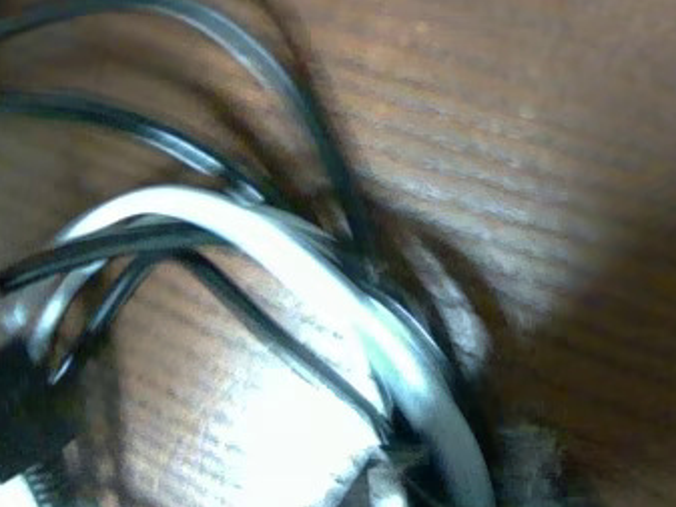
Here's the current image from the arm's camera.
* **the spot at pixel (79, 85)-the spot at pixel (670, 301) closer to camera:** spot at pixel (670, 301)
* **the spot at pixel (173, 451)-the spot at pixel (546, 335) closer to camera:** spot at pixel (546, 335)
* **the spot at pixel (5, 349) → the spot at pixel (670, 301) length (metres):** 0.11
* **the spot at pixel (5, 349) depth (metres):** 0.12
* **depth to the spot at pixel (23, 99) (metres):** 0.13
